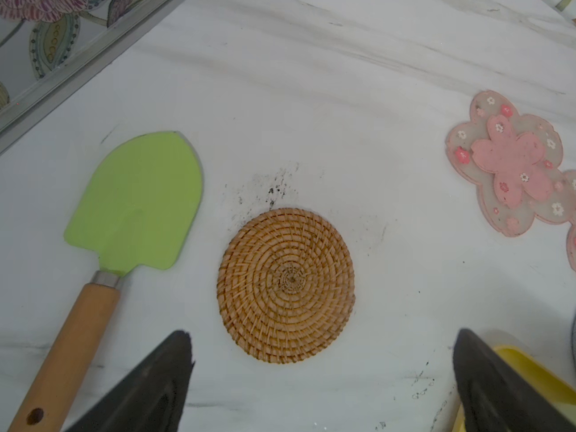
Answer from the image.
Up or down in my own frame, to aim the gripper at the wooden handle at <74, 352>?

Go down.

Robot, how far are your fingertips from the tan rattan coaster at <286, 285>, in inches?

It measures 5.7 in.

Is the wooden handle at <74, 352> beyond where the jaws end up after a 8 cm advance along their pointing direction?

No.

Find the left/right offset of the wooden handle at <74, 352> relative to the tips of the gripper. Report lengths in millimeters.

About 142 mm to the left, I think.

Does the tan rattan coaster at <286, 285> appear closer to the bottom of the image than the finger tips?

No.

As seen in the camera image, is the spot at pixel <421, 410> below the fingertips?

Yes.

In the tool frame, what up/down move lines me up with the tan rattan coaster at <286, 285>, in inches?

It's 3.4 in down.

